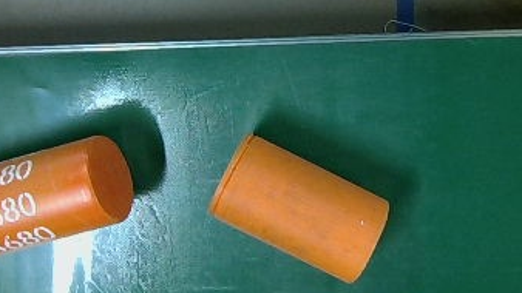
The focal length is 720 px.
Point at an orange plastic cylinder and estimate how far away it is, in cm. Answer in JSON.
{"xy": [64, 190], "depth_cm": 35.2}
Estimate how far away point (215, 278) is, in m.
0.395
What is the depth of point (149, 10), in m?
0.432
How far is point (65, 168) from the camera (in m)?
0.354
